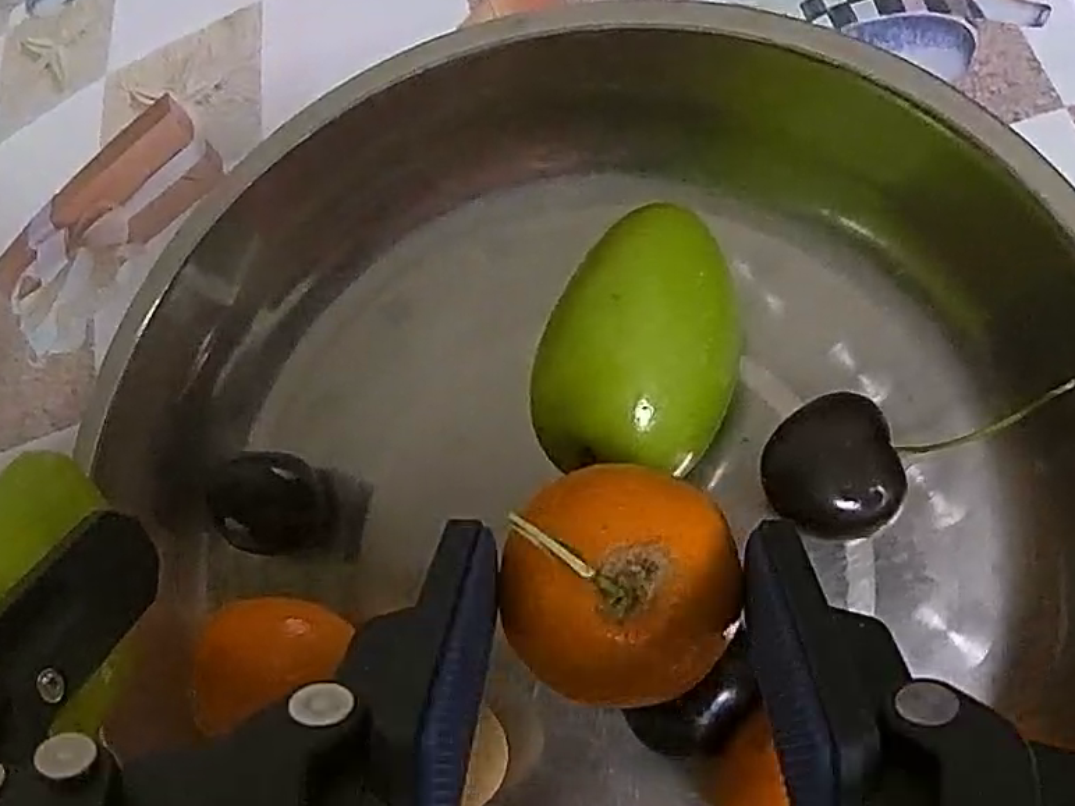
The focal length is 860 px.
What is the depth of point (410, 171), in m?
0.193
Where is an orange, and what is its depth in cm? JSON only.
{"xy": [618, 565], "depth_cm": 11.2}
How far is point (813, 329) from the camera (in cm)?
17.6
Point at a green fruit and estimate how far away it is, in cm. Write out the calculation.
Pixel: (634, 370)
Edges: (542, 335), (739, 340)
Apparent size = √((739 - 542)² + (340 - 335)²) = 197 px
Actual size ≈ 3.6 cm
Distance = focal length × actual size / apparent size = 860 × 3.6 / 197 = 15.7 cm
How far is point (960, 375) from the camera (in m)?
0.163
